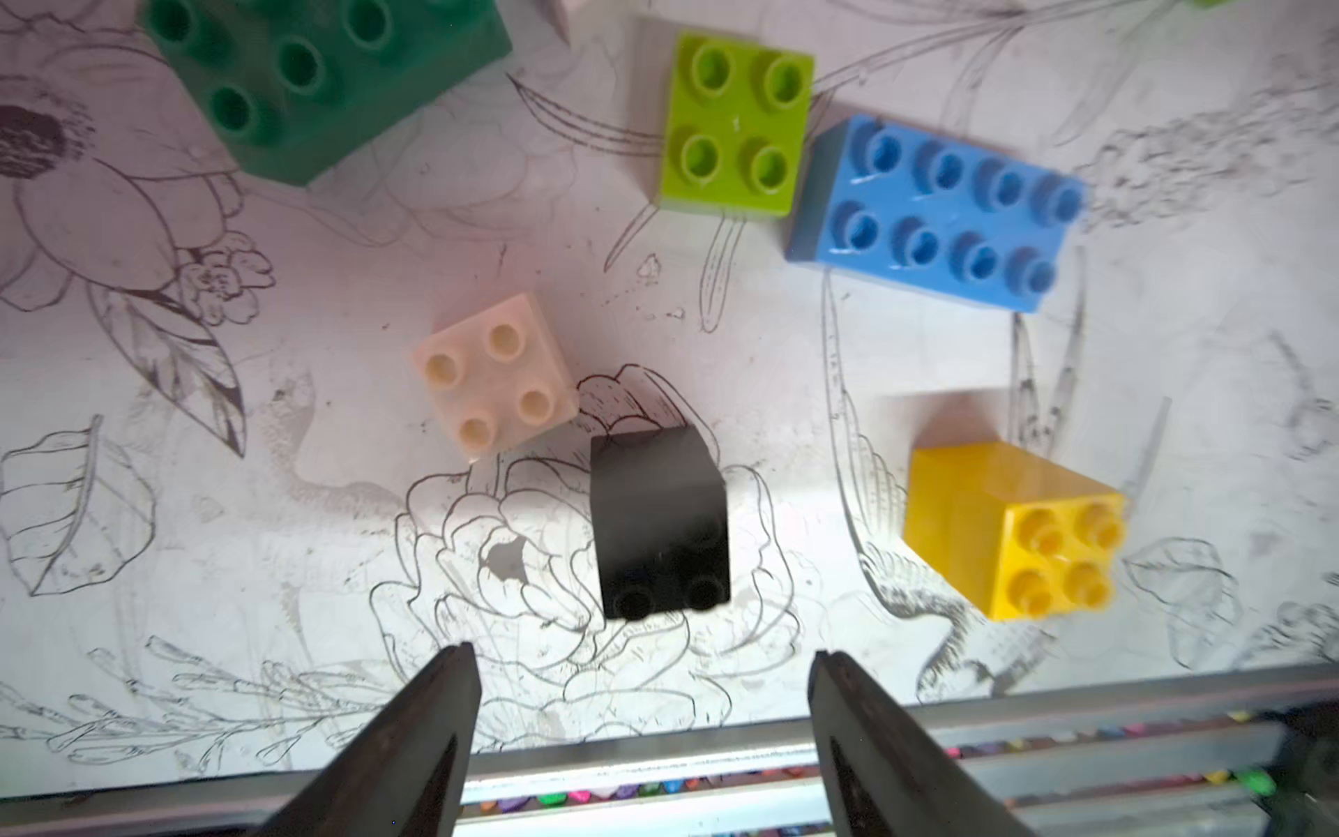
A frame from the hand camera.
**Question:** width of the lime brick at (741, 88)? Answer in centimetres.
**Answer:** 3.1 cm

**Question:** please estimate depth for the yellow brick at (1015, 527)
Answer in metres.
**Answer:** 0.117 m

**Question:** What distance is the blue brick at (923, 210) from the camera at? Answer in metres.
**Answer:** 0.114 m

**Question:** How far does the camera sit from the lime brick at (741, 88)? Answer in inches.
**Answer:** 4.0 in

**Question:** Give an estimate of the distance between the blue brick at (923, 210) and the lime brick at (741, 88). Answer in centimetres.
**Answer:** 5.2 cm

